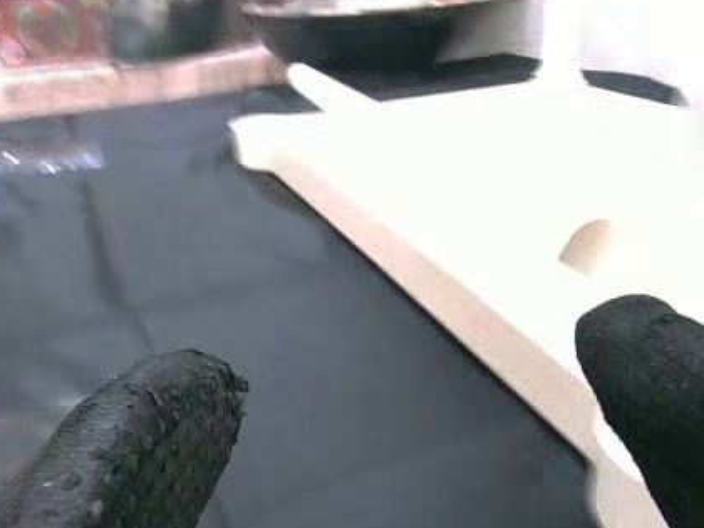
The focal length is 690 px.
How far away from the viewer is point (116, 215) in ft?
1.724

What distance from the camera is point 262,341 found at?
35.2cm

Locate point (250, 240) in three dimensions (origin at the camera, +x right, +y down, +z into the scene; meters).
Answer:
(-0.068, -0.014, 0.464)

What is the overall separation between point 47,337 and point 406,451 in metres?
0.214

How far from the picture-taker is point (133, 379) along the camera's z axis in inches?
3.26

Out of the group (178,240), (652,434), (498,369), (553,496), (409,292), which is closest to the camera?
(652,434)

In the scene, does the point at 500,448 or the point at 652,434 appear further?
the point at 500,448

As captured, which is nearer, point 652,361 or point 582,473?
point 652,361

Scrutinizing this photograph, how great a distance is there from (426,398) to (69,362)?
0.598 ft

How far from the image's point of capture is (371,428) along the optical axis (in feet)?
0.934

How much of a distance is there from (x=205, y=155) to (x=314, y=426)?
0.413 meters

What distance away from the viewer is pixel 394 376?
0.316 meters

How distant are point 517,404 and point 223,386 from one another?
0.713 feet

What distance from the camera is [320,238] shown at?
0.458 m

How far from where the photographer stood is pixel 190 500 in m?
0.080

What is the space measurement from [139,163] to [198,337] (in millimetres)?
327

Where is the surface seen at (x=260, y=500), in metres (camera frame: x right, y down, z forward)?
(-0.034, 0.090, 0.253)

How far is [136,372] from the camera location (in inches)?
3.36

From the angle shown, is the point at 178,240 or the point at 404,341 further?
the point at 178,240

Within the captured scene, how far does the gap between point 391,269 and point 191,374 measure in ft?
1.013

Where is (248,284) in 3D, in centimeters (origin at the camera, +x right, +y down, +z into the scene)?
(-6.1, 1.3, 41.0)

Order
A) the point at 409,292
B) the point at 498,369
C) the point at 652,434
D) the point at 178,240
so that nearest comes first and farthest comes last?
the point at 652,434
the point at 498,369
the point at 409,292
the point at 178,240

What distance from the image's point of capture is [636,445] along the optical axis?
0.280 ft
